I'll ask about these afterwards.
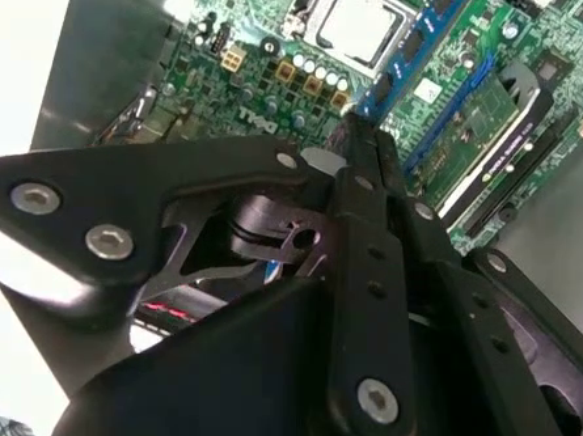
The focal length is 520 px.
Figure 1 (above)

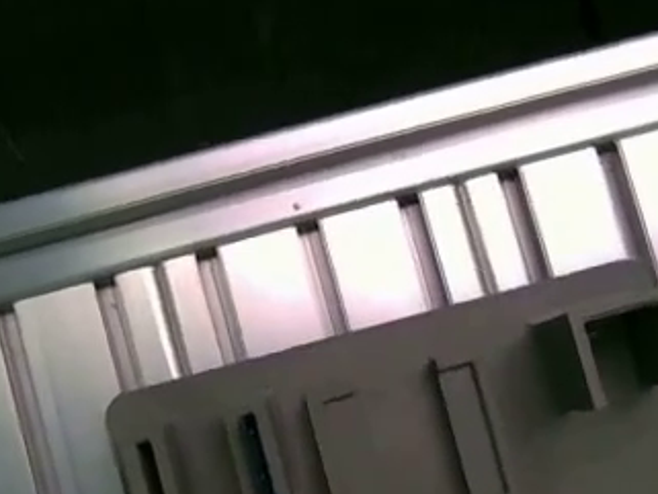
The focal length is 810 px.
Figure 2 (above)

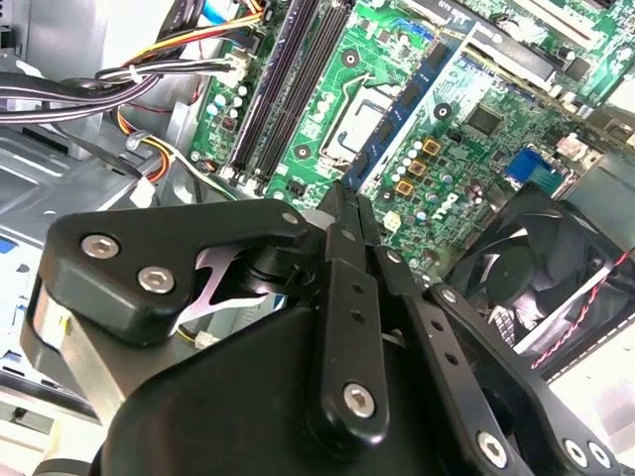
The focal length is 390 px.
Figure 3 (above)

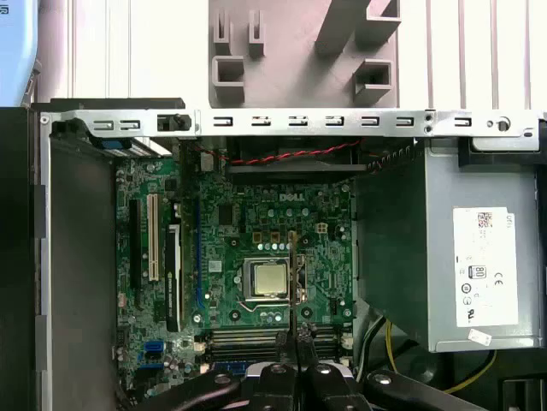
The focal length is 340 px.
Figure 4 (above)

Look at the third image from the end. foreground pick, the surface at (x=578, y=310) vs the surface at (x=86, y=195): surface at (x=578, y=310)
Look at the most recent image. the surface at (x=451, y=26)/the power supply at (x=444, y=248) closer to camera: power supply at (x=444, y=248)
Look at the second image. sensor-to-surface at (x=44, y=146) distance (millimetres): 1089
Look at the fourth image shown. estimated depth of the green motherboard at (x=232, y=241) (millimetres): 354
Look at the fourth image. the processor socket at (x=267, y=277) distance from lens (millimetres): 349
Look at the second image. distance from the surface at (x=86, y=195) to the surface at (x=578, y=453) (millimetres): 205
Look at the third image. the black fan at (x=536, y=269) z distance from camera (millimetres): 214
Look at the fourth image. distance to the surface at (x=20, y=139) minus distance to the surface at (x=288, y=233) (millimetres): -160
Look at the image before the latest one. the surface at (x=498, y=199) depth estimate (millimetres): 299
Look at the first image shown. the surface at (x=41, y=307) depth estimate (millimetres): 73
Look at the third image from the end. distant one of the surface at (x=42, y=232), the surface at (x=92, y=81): surface at (x=92, y=81)
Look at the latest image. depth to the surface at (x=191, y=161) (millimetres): 328
